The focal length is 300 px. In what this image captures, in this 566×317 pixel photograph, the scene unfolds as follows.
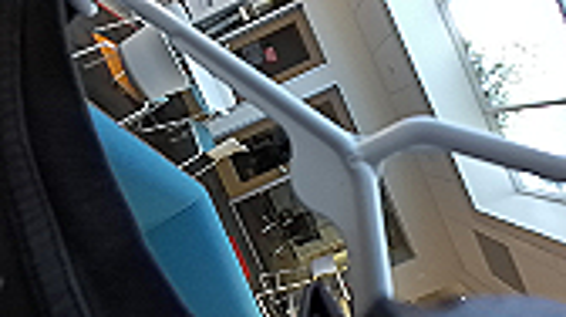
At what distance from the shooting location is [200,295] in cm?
134.0

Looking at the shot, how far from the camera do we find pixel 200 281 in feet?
4.420

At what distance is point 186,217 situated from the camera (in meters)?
1.386

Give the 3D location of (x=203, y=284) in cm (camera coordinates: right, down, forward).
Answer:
(-33.5, 52.7, 134.6)

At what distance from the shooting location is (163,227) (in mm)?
1375

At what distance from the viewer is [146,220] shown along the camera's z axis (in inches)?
50.11

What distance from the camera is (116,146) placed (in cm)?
101.3

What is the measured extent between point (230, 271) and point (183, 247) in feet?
0.786

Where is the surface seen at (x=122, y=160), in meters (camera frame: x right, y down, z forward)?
(-0.534, -0.023, 1.031)

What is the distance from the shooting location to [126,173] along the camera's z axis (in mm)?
1062

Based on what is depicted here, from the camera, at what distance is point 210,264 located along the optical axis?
53.49 inches

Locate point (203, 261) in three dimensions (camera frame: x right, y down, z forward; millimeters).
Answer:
(-338, 426, 1359)

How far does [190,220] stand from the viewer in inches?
54.49
